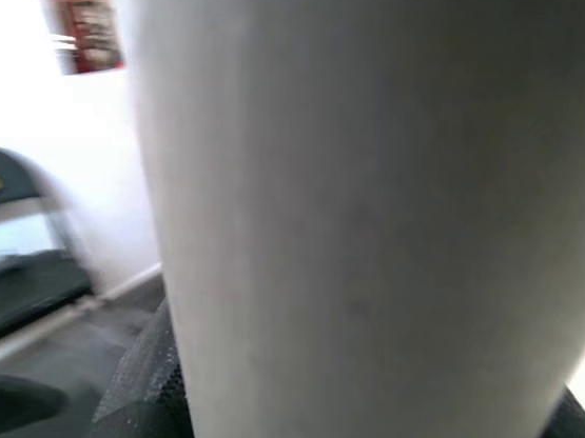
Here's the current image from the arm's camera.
Has pixel column 231, row 68 got more than 8 cm of space between it and the camera?
Options: No | Yes
=> No
What's the distance from my viewpoint to pixel column 258, row 170?
Options: 2 cm | 5 cm
=> 5 cm
9 cm — is pixel column 303, row 255 closer than that to the camera?
Options: No | Yes
=> Yes
